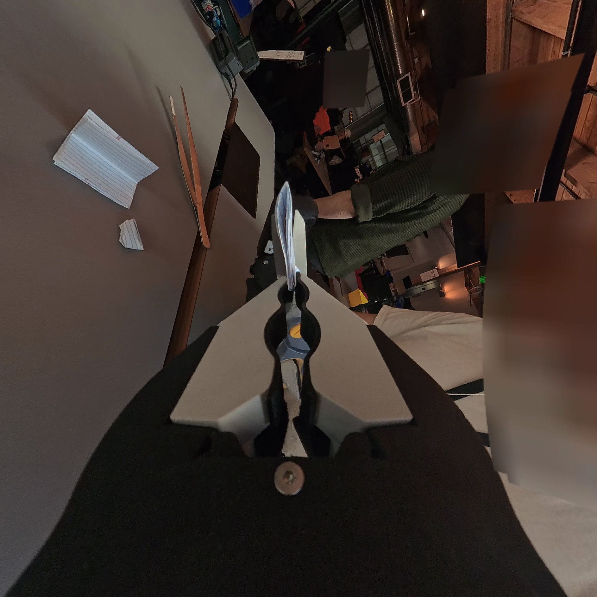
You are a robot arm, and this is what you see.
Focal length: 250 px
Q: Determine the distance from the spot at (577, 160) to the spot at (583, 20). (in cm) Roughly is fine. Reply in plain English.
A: The straight-line distance between the spot at (577, 160) and the spot at (583, 20) is 153 cm.
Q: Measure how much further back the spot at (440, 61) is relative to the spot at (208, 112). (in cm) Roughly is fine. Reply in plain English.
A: The distance from the camera to the spot at (440, 61) exceeds that to the spot at (208, 112) by 285 cm.
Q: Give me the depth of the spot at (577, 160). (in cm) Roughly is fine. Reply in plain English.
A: The spot at (577, 160) sits 299 cm from the camera.
